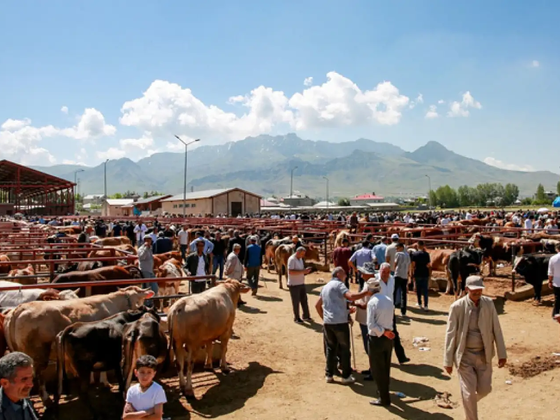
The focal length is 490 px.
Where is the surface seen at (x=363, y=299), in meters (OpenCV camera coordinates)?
(1.41, 1.49, 8.09)

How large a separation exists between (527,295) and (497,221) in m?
20.3

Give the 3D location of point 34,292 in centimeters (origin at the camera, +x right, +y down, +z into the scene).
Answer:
(-480, 162, 995)

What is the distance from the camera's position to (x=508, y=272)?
18256 millimetres

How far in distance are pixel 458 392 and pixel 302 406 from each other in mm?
2453

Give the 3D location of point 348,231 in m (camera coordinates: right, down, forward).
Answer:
(3.13, 1.01, 22.19)

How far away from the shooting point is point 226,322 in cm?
839

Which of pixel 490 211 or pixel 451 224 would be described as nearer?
pixel 451 224

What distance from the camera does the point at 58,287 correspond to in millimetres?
9364

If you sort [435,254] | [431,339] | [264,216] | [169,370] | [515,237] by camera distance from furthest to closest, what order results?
[264,216]
[515,237]
[435,254]
[431,339]
[169,370]

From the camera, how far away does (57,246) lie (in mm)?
17809

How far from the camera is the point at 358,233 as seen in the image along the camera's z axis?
23.0 meters

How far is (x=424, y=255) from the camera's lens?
43.0ft

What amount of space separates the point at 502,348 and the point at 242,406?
3706 mm

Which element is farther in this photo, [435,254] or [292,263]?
[435,254]

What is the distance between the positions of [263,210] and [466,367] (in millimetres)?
70981

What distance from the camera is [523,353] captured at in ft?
29.6

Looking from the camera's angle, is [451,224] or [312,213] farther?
[312,213]

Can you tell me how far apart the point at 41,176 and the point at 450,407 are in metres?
64.5

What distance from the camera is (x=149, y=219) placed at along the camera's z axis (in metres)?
37.7

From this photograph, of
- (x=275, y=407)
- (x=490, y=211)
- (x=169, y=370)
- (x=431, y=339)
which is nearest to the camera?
(x=275, y=407)

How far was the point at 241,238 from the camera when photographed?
19.4 meters

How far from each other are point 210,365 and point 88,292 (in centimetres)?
337
